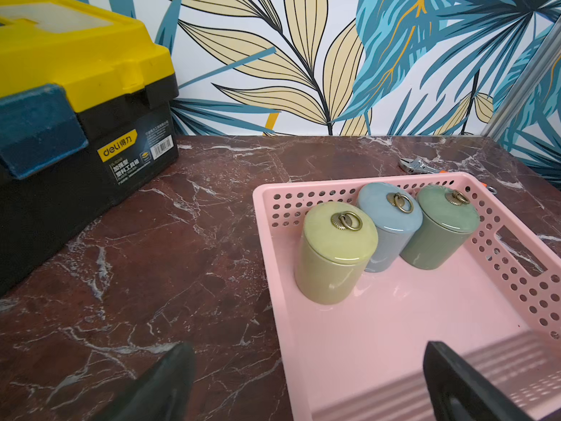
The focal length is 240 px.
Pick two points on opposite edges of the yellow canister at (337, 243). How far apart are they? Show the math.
Actual size ~ 11.1 cm
Endpoints: (325, 304), (346, 203)
Apparent size = sqrt((346 - 325)**2 + (304 - 203)**2) = 103 px
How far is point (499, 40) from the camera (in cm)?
56.9
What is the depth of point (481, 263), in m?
0.363
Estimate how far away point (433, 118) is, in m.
0.664
